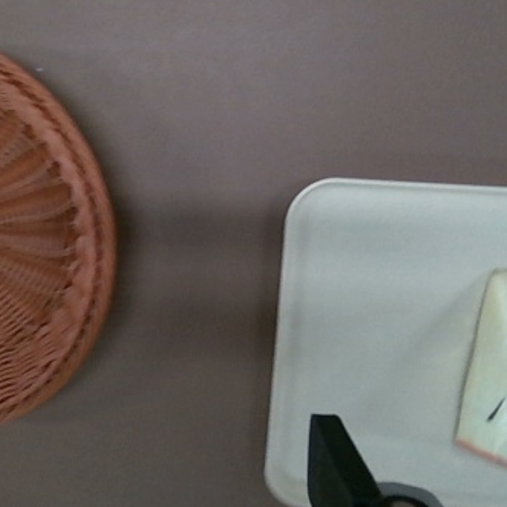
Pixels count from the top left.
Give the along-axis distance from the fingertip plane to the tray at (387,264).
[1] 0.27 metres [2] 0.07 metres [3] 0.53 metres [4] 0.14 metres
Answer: [1]
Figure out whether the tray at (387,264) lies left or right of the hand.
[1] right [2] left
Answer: [1]
